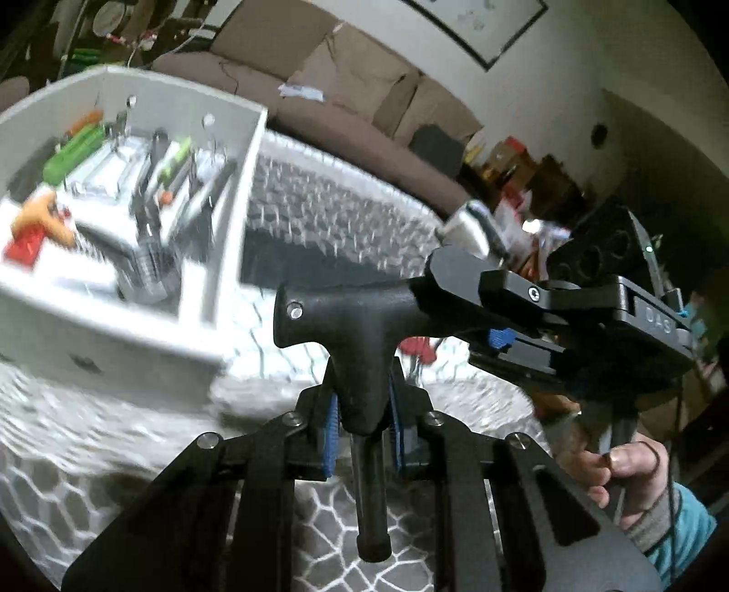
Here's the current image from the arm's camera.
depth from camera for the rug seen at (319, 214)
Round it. ~44 cm
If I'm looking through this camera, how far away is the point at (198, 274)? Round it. ~24 cm
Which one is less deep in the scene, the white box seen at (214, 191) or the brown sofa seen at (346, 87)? the white box
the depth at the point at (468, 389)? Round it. ~37 cm
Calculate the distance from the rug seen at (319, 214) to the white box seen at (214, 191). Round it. ~18 cm
